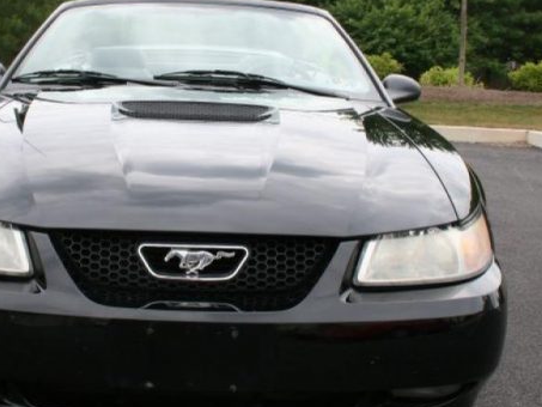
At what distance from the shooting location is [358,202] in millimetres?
2098

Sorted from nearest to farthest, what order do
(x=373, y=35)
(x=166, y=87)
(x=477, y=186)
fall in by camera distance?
(x=477, y=186) → (x=166, y=87) → (x=373, y=35)

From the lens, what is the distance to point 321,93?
3209 millimetres

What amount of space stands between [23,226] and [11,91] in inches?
50.7

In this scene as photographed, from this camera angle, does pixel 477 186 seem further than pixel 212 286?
Yes

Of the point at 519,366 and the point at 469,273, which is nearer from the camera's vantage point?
the point at 469,273

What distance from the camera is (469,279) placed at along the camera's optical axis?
2.12 meters

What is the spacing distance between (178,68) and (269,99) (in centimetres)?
50

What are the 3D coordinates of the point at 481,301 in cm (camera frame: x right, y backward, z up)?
(53, -209, -25)

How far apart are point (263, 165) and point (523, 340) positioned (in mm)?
1916

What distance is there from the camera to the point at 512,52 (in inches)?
1568

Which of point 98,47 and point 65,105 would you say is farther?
point 98,47

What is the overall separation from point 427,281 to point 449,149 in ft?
2.53

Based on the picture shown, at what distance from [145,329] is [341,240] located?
528 millimetres

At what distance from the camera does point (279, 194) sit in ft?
6.74

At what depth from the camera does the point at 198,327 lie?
1.85 meters

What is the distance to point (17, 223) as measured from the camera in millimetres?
1936

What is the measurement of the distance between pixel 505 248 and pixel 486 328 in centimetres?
349

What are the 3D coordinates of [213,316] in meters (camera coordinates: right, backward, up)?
(-0.13, -1.86, -0.26)

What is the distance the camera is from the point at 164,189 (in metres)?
2.01

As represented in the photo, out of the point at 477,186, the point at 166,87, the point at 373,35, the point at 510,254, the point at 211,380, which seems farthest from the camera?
the point at 373,35

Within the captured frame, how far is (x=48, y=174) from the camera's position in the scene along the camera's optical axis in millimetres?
2083

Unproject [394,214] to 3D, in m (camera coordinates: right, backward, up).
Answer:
(0.32, -2.10, -0.03)
